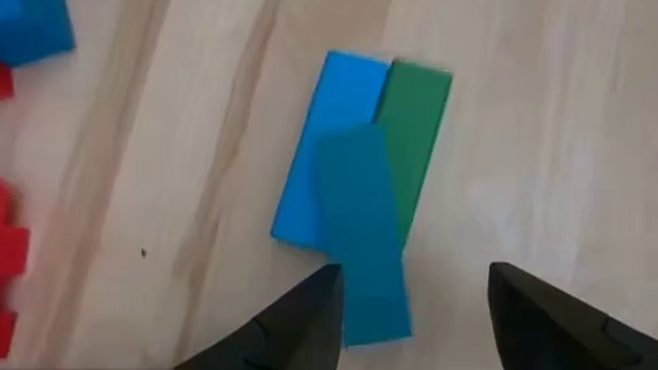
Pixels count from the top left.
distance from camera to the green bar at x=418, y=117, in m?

0.162 m.

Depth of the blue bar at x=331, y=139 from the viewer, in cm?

15.1 cm.

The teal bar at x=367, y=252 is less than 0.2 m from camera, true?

Yes.

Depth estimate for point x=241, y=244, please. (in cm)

17.6 cm.

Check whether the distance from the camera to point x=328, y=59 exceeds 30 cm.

No.

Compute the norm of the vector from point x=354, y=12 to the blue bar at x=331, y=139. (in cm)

6.8 cm.

